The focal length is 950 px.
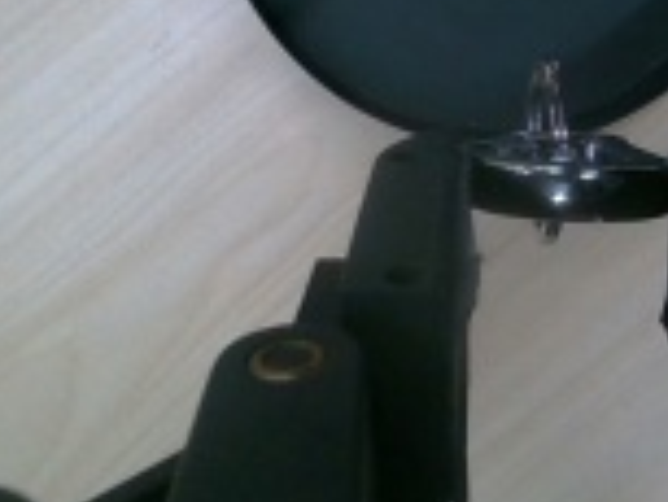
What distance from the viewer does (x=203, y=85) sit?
27.4 cm

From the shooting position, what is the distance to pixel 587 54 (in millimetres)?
267

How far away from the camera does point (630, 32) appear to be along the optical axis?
264mm

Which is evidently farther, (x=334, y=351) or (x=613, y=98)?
(x=613, y=98)

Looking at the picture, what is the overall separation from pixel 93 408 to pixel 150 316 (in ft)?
0.107

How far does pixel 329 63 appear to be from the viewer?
0.271 metres

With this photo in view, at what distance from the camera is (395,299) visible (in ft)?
0.250

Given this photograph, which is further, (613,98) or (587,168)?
(613,98)

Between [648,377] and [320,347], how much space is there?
0.236m

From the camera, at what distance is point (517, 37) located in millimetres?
267

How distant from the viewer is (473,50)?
26.9 centimetres

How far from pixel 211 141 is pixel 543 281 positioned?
4.16 inches

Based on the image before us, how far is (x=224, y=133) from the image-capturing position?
0.277 metres

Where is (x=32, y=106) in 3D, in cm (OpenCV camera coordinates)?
(-8.3, -4.1, 27.9)

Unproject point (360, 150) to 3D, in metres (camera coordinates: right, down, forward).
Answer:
(0.008, -0.029, 0.276)

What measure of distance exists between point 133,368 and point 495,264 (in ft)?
0.363

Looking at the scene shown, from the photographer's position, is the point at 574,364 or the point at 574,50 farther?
the point at 574,364

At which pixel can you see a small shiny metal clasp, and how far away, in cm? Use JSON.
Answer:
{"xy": [556, 163], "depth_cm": 10.2}
